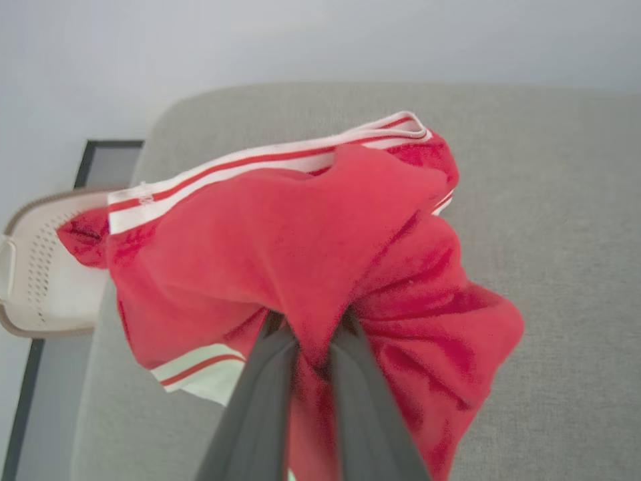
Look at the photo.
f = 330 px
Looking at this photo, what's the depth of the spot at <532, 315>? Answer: approx. 23.1 centimeters
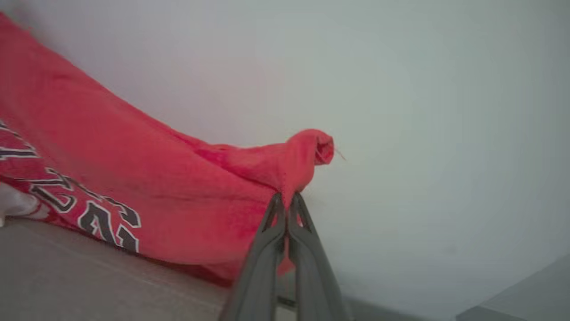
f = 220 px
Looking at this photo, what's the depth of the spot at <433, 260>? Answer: approx. 24.0 centimeters
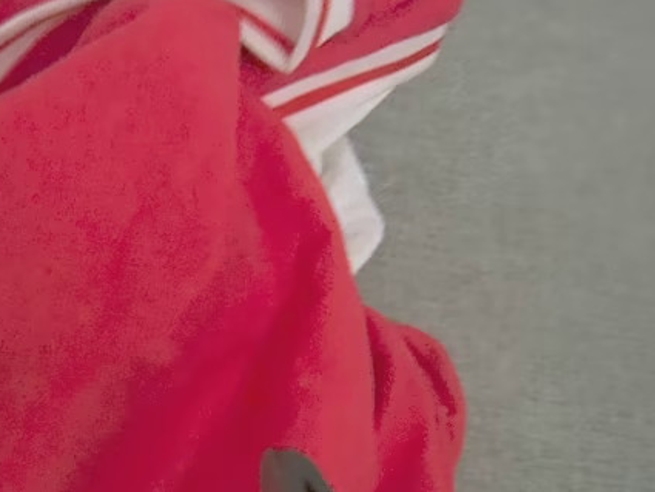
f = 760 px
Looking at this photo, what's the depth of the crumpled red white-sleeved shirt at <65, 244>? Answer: approx. 14.2 centimeters
